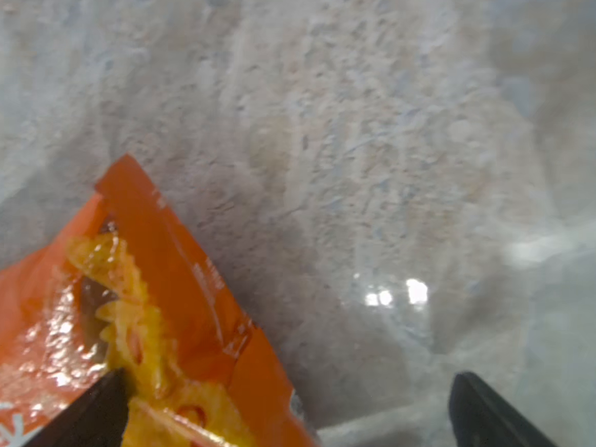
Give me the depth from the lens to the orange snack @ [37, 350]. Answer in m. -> 0.091 metres
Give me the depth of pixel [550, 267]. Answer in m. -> 0.091 metres
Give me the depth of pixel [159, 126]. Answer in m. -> 0.090 metres
